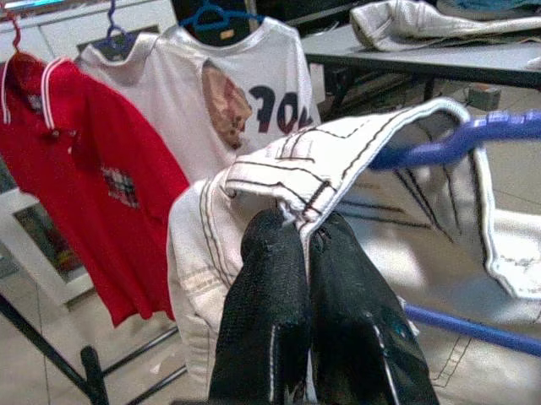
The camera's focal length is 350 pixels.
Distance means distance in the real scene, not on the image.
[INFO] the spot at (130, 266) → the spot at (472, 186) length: 78.8 centimeters
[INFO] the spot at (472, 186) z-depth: 9.0 centimeters
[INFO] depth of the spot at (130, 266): 76.6 centimeters
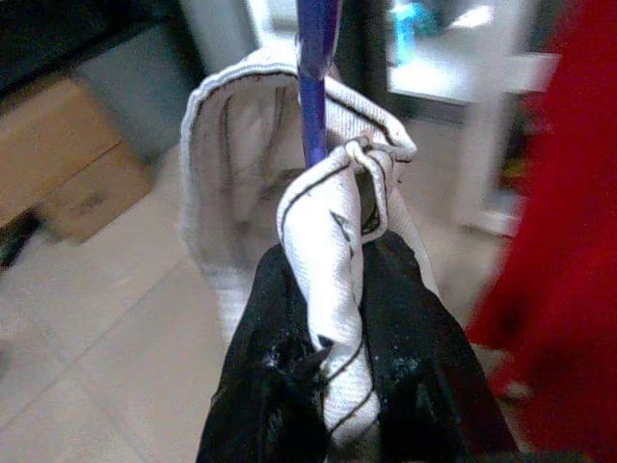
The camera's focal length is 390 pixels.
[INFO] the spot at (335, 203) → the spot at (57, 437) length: 108.3 centimeters
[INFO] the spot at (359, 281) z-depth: 6.5 centimeters
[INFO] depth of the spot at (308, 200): 6.4 centimeters
